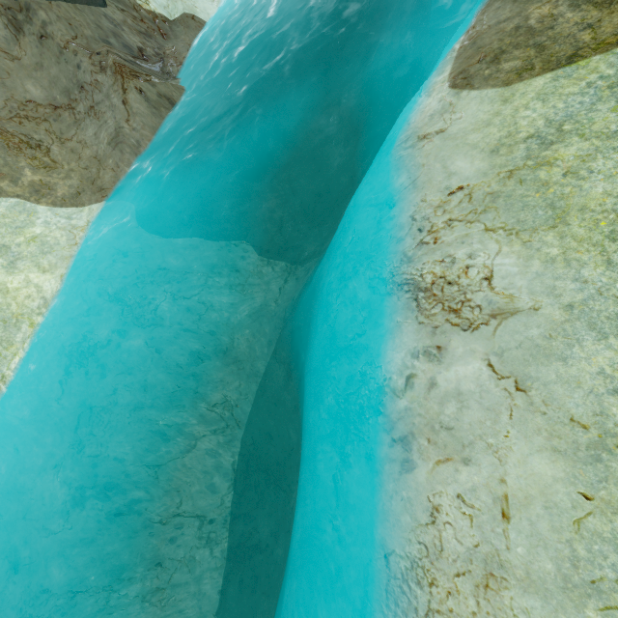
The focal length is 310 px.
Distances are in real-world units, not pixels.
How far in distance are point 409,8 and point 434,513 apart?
15.7m

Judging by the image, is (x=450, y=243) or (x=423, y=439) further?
(x=450, y=243)

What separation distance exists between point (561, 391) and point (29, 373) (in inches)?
579

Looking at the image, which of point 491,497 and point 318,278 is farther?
point 318,278

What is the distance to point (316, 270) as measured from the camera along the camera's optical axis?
34.6 feet

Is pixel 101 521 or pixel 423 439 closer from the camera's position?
pixel 423 439

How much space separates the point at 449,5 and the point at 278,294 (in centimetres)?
1065

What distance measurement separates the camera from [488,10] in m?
6.48

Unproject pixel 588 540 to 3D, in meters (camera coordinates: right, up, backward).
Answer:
(2.71, -2.24, -3.00)

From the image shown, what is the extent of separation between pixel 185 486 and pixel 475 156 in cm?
1343

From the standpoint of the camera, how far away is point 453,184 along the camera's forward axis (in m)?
5.34

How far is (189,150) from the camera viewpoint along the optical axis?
1374cm

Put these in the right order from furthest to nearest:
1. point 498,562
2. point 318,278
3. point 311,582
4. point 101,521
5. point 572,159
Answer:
point 101,521 > point 318,278 > point 311,582 > point 572,159 > point 498,562

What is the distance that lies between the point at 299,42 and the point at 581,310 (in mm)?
17987

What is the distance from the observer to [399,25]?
11766 mm

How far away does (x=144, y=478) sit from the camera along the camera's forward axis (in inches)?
428

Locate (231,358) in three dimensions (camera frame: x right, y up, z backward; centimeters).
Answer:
(-311, -199, -1234)

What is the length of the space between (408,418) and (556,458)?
5.41 ft

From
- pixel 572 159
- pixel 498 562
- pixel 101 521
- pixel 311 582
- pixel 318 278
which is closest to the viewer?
pixel 498 562

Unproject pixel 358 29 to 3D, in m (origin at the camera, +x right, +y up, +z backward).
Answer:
(2.34, 13.15, -14.53)

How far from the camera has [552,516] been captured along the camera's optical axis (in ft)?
10.5

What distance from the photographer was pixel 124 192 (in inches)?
505

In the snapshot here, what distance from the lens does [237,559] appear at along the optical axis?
10.9 m
